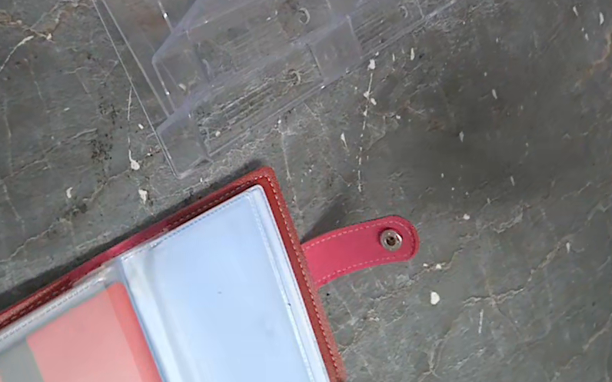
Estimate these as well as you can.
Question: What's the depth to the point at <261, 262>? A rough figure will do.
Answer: 23 centimeters

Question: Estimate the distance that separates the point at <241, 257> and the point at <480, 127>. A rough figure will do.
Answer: 21 centimeters

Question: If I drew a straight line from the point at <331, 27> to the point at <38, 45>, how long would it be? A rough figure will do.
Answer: 16 centimeters

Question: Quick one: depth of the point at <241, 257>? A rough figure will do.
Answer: 22 centimeters

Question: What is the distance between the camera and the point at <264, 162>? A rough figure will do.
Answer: 25 centimeters

